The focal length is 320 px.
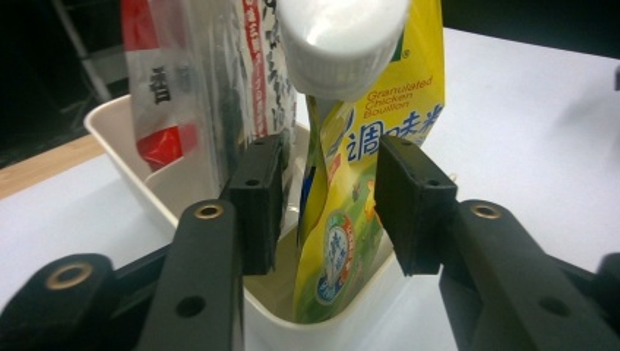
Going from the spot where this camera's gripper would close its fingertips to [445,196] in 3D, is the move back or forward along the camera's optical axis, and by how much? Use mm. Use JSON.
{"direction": "back", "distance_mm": 29}

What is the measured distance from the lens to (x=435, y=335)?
196mm

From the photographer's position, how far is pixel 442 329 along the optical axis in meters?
0.20

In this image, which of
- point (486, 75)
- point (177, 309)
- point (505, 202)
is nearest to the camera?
point (177, 309)

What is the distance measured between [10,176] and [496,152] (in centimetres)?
53.8

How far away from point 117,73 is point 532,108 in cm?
165.4

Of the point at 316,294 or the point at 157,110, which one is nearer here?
the point at 316,294

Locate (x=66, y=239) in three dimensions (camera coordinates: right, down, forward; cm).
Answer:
(-20.6, 5.4, 26.6)

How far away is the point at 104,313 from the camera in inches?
2.25

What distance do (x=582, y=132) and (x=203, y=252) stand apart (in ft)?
1.43

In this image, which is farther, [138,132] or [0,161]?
[0,161]

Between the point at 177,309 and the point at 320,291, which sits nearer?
the point at 177,309

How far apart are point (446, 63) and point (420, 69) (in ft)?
1.40

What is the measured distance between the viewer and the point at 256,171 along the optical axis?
0.09 metres

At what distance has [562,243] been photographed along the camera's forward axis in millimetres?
242

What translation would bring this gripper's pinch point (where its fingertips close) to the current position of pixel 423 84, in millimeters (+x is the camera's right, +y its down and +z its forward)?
(46, -36, 33)

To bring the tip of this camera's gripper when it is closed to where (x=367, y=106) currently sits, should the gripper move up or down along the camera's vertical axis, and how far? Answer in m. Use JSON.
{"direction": "up", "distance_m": 0.024}

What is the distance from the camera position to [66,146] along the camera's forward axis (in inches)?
15.89

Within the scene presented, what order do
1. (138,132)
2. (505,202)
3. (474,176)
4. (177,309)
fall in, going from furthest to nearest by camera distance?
1. (474,176)
2. (505,202)
3. (138,132)
4. (177,309)

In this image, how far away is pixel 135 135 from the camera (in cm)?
22.9

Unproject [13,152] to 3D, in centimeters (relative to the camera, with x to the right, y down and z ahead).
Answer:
(-132.4, -10.3, 140.8)

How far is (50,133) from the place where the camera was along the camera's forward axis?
1443 mm

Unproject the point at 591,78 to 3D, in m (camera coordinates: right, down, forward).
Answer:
(0.398, -0.138, 0.445)

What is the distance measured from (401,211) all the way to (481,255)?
28 mm

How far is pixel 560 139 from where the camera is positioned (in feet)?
1.12

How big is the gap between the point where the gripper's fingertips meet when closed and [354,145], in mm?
29
